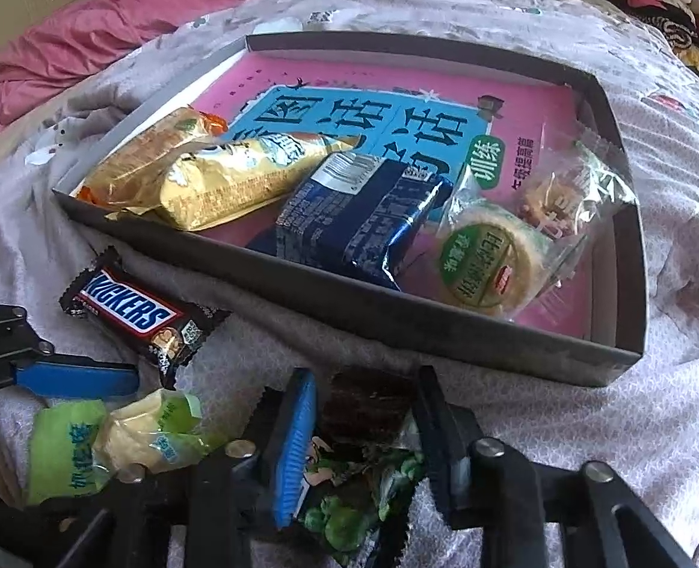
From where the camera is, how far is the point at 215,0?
55.2 cm

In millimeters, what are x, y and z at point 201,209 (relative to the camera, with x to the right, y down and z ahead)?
(-56, -28, 131)

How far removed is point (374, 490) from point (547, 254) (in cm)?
8.7

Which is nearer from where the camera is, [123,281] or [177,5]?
[123,281]

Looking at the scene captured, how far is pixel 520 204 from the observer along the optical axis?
0.411ft

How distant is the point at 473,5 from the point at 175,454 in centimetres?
67.4

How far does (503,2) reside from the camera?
48.6cm

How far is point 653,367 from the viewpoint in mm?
115

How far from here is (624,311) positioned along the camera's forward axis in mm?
101

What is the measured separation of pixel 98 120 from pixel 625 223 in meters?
0.404

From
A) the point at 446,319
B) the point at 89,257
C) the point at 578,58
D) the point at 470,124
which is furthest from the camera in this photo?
the point at 578,58

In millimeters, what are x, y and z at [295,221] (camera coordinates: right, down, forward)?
(-20, -23, 133)

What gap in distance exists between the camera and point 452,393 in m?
0.114

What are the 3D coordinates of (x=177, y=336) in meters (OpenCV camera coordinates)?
(-0.067, 0.020, 0.132)

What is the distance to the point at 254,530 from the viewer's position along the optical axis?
62 mm

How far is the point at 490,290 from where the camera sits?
10.7cm

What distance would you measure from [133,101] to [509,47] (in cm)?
37.4

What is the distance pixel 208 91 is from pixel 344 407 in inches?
10.83

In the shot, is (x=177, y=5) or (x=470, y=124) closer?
(x=470, y=124)

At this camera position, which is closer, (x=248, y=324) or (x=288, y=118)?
(x=248, y=324)

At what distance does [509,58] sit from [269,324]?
244mm

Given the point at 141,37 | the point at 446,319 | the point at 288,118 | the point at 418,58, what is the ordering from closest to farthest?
the point at 446,319, the point at 288,118, the point at 418,58, the point at 141,37

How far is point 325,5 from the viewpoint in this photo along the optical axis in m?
0.424
